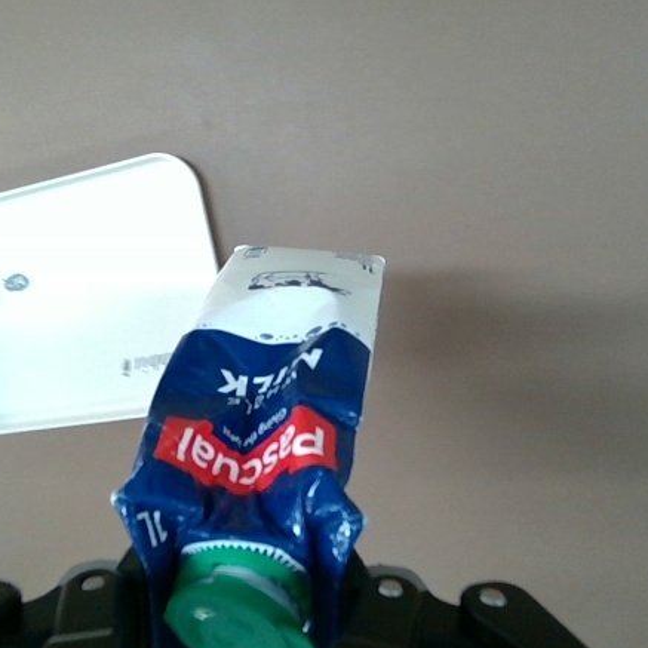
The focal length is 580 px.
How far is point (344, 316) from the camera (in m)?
0.192
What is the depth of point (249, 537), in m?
0.119
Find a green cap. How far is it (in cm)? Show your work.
Position in the image: (240, 627)
Opposite edges: (173, 590), (307, 635)
Size in the image = sqrt((307 - 173)^2 + (635 - 590)^2) = 141 px
Actual size ≈ 2.9 cm
Distance = focal length * actual size / size in the image = 580 * 2.9 / 141 = 11.9 cm
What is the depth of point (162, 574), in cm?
12.5
